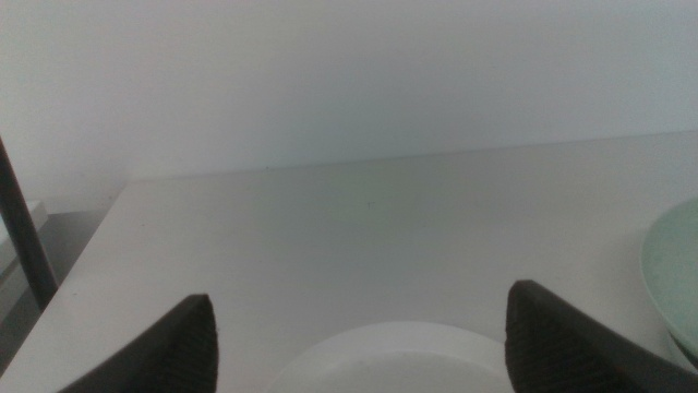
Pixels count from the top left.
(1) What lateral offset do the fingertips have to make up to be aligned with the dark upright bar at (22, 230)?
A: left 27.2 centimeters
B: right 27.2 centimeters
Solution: A
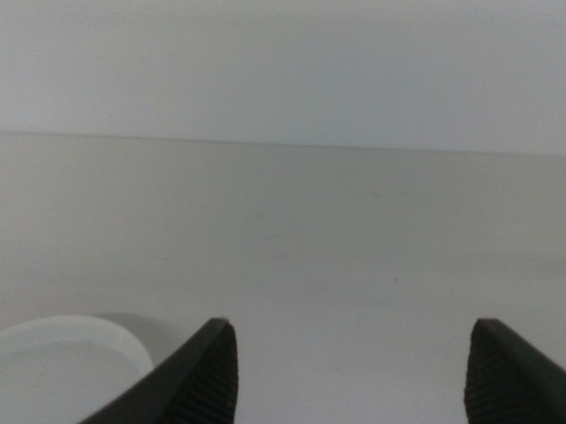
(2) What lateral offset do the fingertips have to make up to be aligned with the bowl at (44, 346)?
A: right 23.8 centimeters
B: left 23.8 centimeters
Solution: B
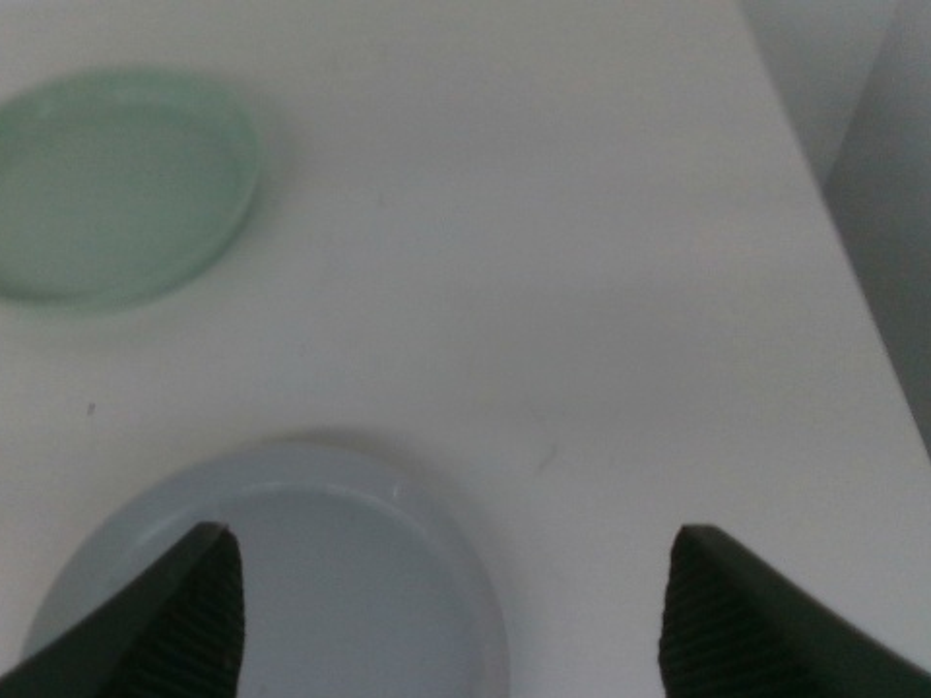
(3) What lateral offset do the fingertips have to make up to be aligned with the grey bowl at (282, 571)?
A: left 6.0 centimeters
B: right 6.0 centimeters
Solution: A
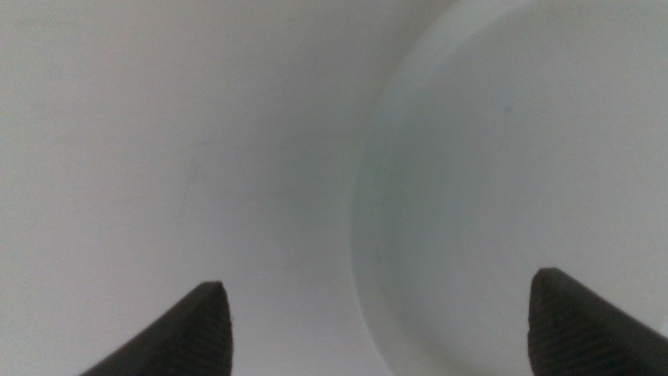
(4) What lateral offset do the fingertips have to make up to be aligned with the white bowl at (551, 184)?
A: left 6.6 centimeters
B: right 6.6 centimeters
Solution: B
